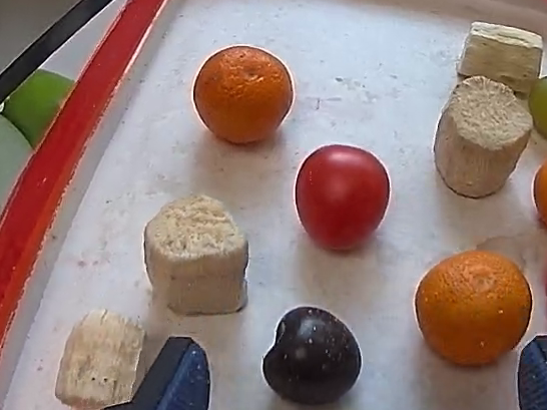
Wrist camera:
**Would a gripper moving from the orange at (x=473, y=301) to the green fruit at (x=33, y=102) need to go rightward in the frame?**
no

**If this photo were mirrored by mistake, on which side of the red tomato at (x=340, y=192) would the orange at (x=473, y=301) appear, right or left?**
left

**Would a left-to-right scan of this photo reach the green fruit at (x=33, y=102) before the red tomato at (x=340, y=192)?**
yes

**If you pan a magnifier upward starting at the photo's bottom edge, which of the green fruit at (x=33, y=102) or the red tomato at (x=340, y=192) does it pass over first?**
the red tomato

